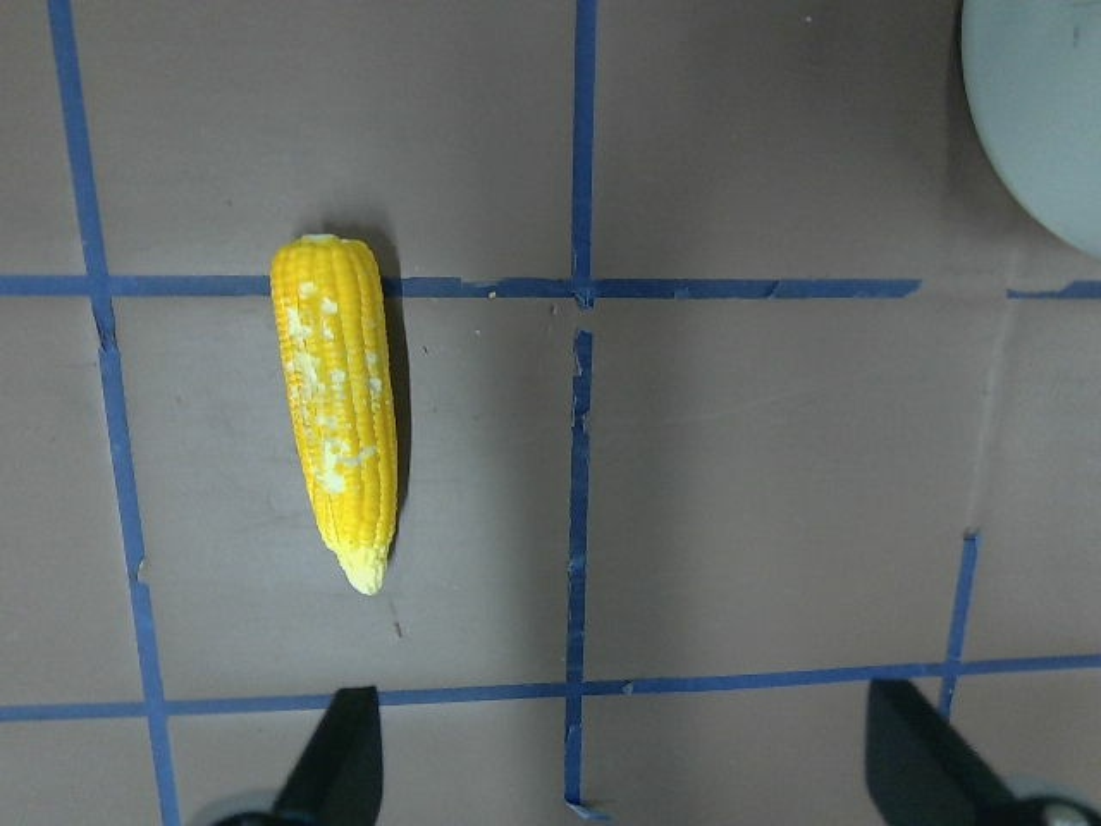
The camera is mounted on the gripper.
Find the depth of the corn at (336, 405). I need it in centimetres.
approx. 37.3 cm

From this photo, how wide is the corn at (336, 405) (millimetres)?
approx. 48 mm

